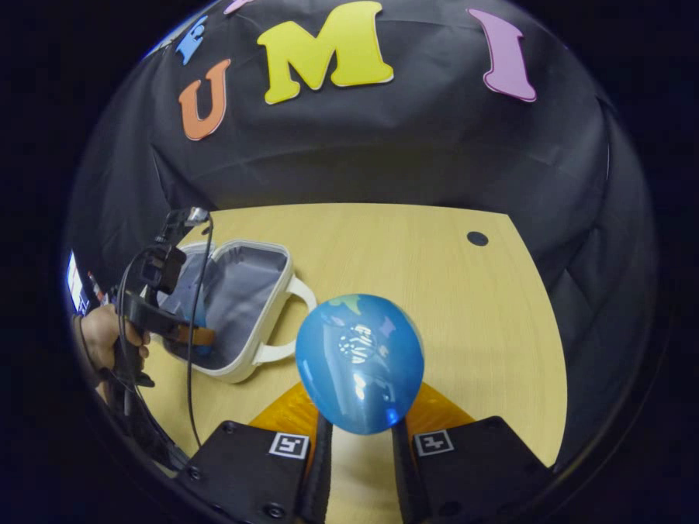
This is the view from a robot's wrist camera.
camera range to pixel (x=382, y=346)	8.6 centimetres
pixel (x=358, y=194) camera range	73.0 centimetres
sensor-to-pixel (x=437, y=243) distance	54.9 centimetres
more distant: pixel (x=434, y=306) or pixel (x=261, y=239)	pixel (x=261, y=239)
